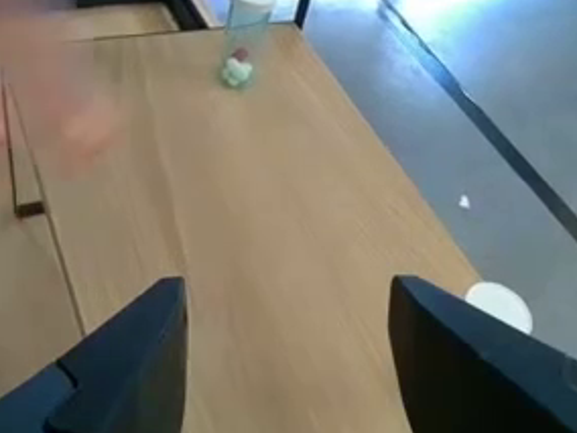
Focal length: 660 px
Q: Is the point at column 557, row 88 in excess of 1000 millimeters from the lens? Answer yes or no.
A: yes
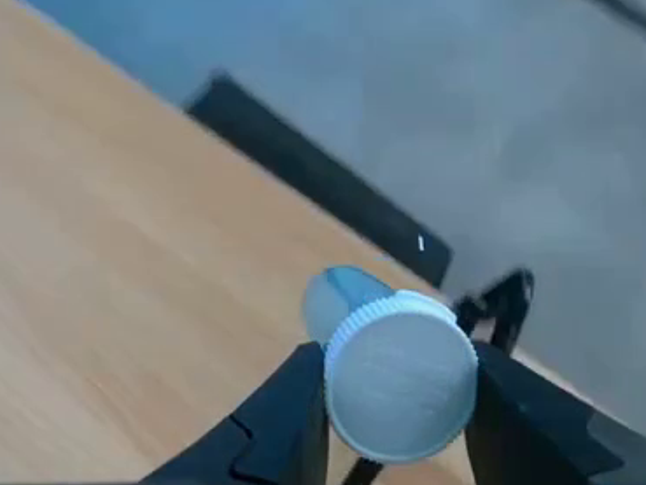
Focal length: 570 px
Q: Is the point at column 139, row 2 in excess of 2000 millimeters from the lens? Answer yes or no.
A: no
